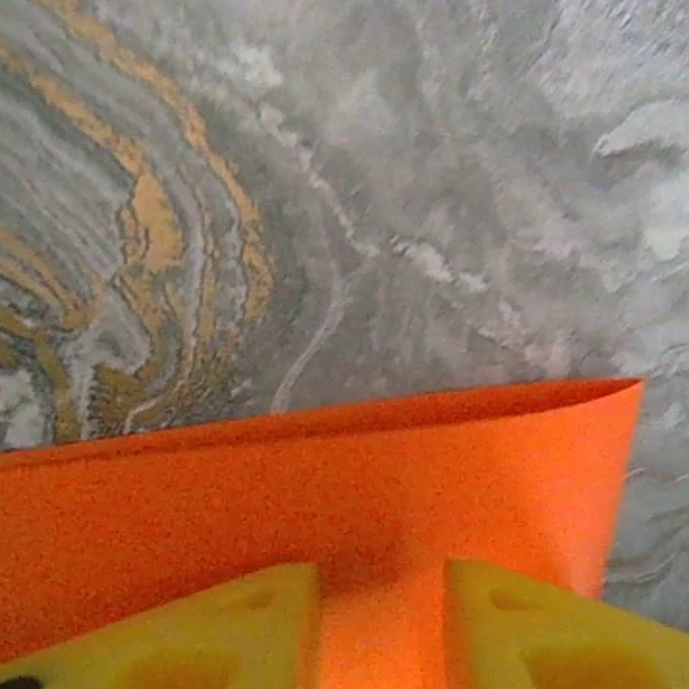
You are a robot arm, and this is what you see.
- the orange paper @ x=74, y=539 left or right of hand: Left.
